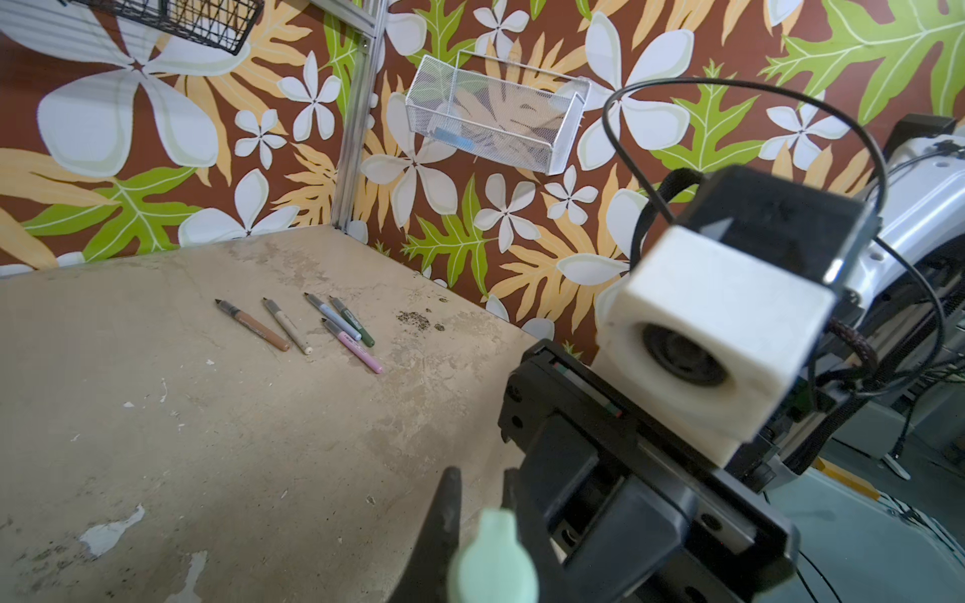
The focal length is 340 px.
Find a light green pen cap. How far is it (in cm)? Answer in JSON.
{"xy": [490, 570], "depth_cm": 6.1}
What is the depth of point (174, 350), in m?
0.36
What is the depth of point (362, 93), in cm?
71.9
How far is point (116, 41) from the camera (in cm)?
38.7
